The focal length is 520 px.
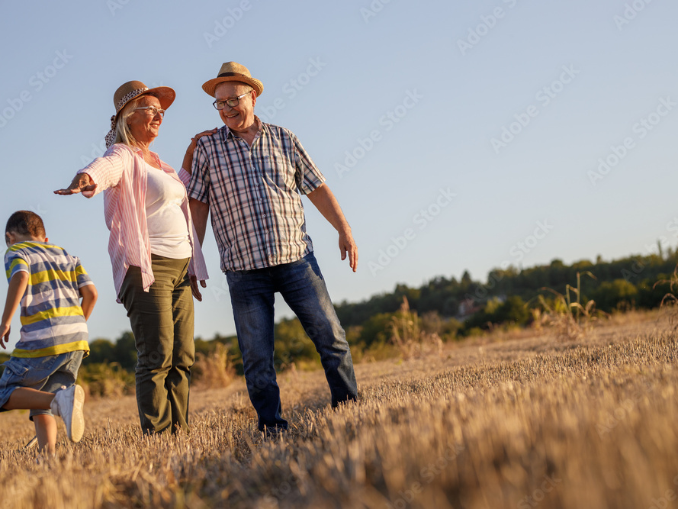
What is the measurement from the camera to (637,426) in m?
1.51

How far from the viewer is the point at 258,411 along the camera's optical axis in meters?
3.50

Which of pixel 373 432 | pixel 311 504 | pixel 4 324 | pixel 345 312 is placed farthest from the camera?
pixel 345 312

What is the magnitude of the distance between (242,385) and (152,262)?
24.5 feet

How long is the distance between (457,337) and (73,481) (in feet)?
56.7

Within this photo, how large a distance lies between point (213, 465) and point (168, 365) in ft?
4.45

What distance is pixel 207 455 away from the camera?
2525mm

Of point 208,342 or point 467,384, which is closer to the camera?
point 467,384

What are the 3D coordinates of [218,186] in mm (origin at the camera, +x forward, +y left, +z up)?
(3701, 869, 489)

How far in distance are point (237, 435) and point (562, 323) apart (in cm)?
630

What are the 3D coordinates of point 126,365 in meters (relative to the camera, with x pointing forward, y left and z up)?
(21.23, 8.84, -4.59)

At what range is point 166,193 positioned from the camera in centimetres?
353

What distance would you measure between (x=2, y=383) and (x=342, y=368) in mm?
2199

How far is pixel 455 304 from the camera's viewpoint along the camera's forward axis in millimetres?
29339

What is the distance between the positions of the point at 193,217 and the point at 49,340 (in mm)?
1275

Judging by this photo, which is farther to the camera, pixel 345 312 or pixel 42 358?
pixel 345 312

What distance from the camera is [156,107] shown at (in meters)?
3.69

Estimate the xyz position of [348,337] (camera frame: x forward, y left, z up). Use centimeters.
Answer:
(2092, -36, -336)

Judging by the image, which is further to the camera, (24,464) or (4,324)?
(4,324)

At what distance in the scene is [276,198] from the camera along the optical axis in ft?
12.0

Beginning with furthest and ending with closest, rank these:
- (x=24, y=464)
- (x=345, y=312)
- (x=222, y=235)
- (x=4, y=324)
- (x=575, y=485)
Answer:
(x=345, y=312) > (x=222, y=235) > (x=4, y=324) > (x=24, y=464) > (x=575, y=485)

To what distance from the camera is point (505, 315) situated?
66.3 feet

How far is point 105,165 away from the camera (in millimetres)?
3133
